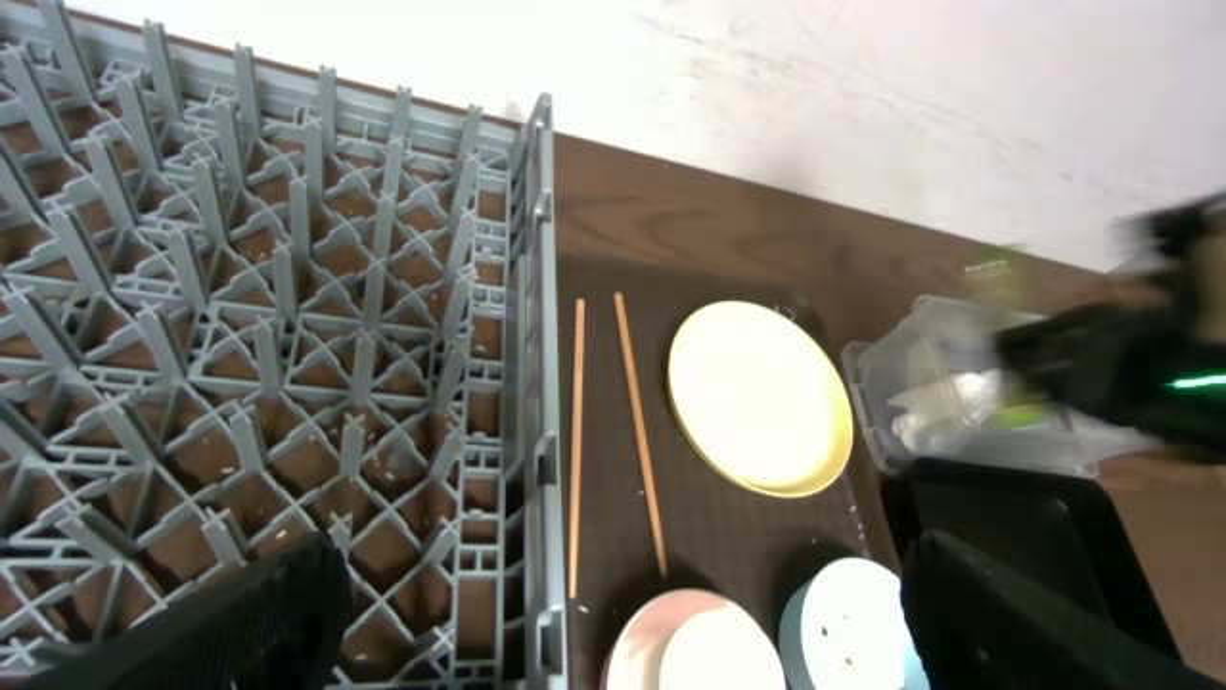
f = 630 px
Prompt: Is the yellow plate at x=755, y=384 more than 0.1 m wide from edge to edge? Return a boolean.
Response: true

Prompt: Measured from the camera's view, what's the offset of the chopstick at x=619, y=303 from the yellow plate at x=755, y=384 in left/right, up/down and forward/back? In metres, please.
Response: left: 0.123, up: 0.071, back: 0.014

